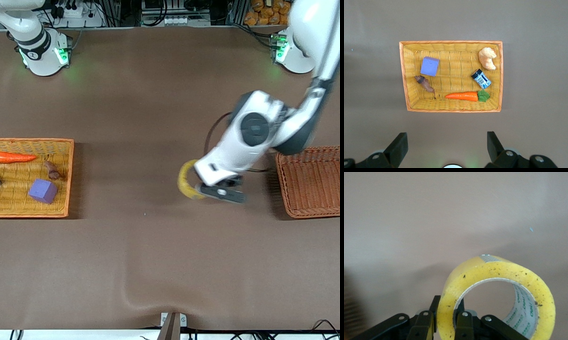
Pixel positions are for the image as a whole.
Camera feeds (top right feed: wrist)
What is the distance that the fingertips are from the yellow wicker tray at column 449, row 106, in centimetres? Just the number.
41.7
